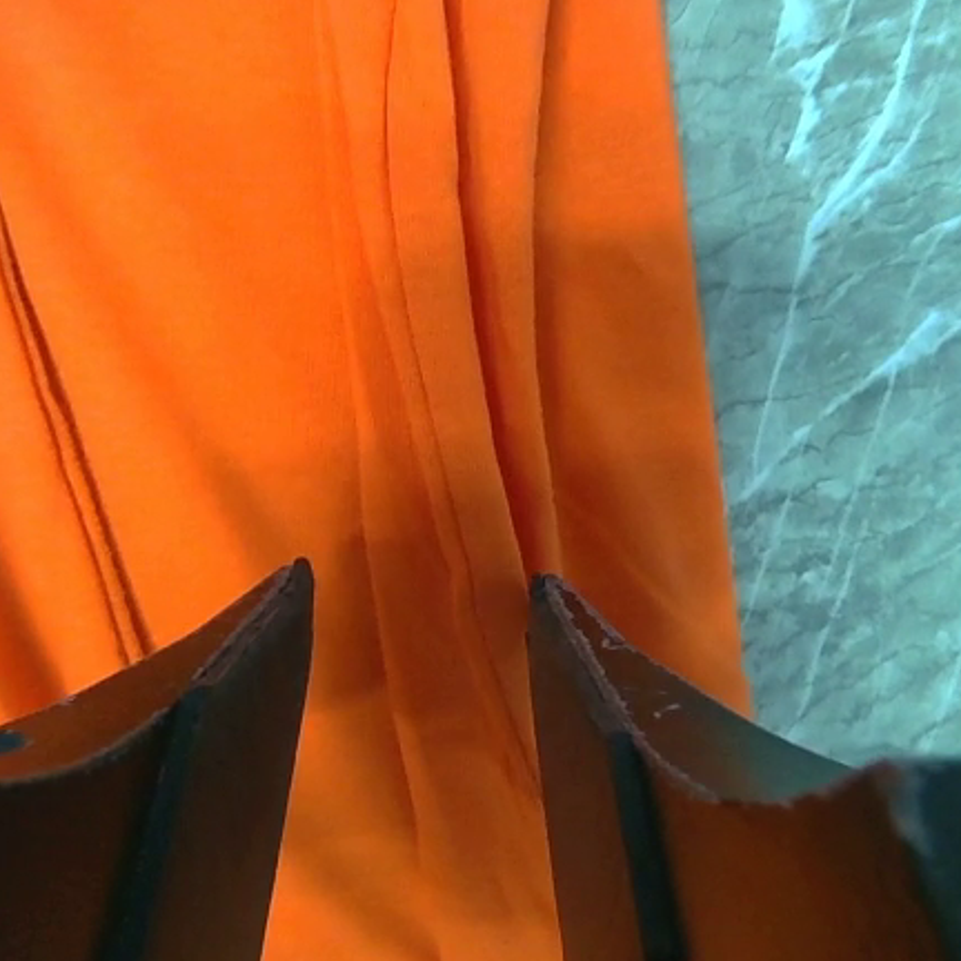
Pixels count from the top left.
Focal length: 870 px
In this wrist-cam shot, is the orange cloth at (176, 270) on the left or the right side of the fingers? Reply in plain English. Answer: Hmm, left.
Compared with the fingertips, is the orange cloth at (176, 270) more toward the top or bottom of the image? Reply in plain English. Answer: The orange cloth at (176, 270) is nearer the top of the image than the fingertips.
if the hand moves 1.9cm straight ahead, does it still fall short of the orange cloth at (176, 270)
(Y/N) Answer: Y
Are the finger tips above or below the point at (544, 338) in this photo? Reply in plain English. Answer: In the photo, the finger tips are below the point at (544, 338).
